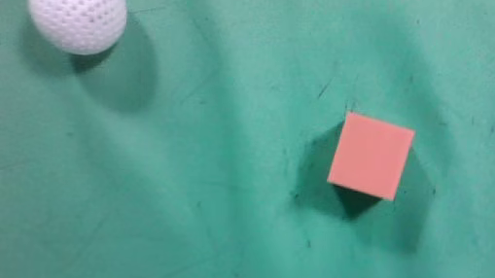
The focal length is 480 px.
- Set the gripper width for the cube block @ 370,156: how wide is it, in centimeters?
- About 3.0 cm across.
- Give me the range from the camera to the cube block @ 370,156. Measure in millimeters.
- That's 210 mm.
